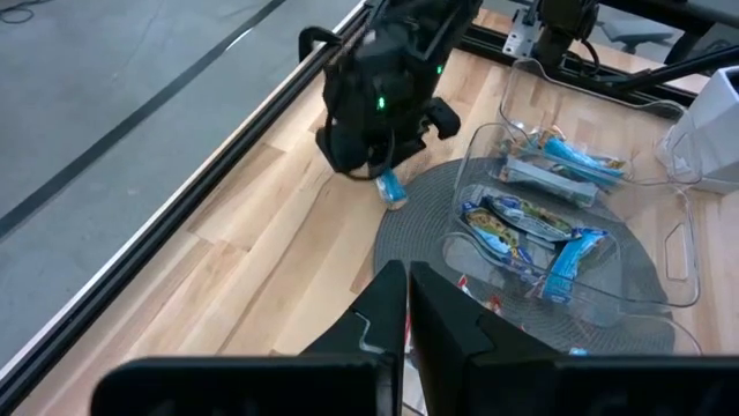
Checking: how far is the spot at (x=109, y=37) from my camera right now? Reply in plain English.
Answer: 6.6 feet.
Checking: how far is the spot at (x=202, y=155) from my camera right now? Reply in plain English.
Answer: 5.3 feet.
Checking: how far is the spot at (x=51, y=213) from my camera right now? Reply in plain English.
Answer: 4.6 feet.
